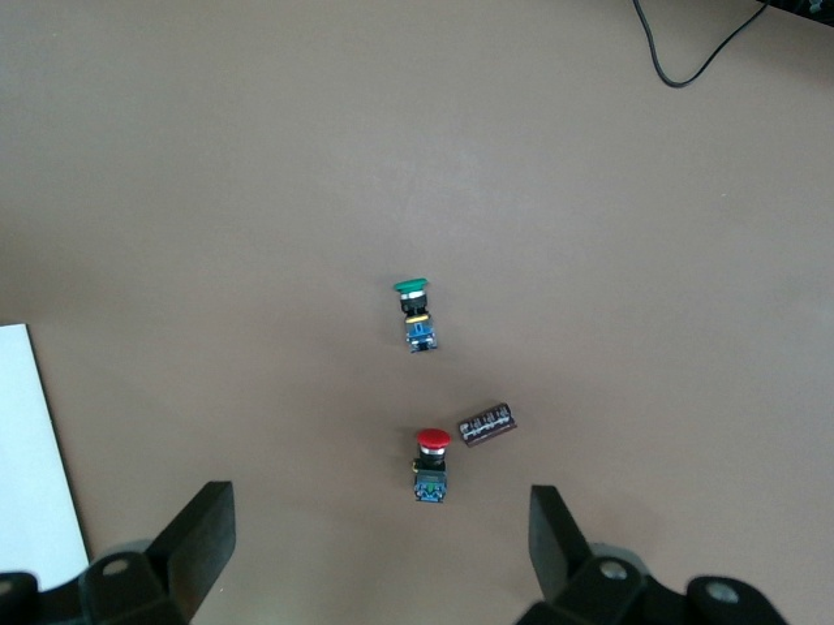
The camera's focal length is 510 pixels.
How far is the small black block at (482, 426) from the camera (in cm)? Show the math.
Physical size: about 6.2 cm
Endpoints: (461, 436), (511, 413)
Apparent size = sqrt((511 - 461)^2 + (436 - 413)^2) = 55 px
Distance = focal length * physical size / apparent size = 510 * 6.2 / 55 = 57.5 cm
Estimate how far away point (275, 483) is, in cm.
61.0
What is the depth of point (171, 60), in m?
0.559
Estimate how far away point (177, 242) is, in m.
0.582
